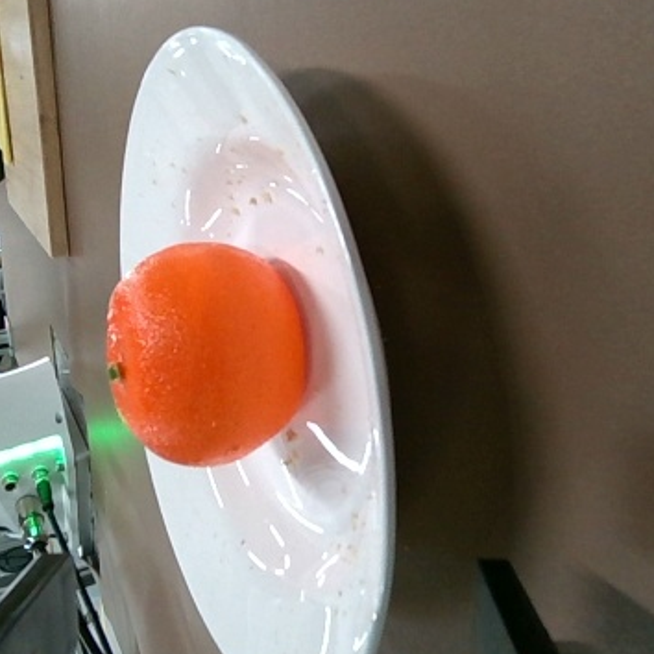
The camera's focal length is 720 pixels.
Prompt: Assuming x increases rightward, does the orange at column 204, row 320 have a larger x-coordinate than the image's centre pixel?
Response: No

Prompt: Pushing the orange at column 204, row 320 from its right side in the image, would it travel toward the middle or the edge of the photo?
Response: The edge

